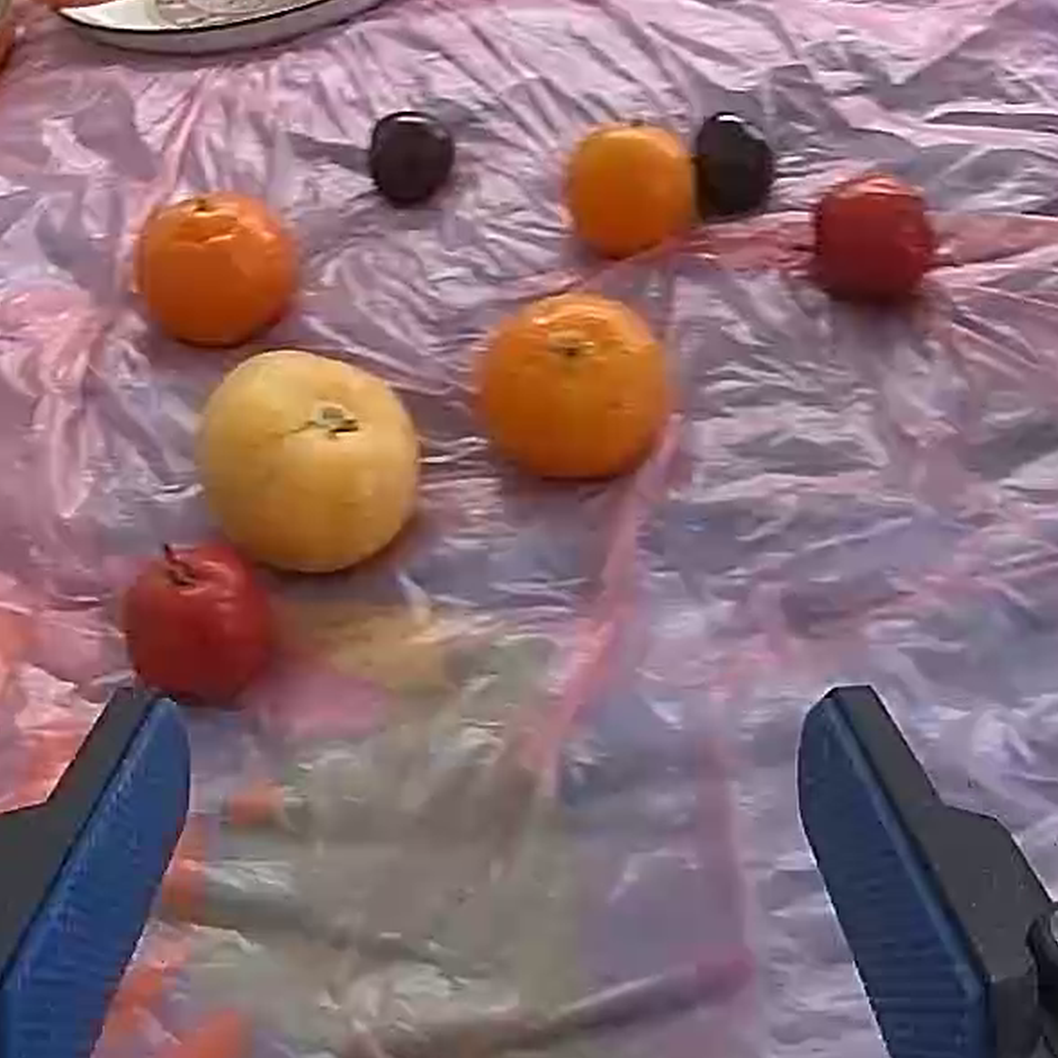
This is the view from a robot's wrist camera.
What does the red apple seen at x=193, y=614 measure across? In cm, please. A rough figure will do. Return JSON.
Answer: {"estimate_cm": 3}
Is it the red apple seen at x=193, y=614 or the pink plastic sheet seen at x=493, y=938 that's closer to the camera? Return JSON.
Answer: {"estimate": "pink plastic sheet"}
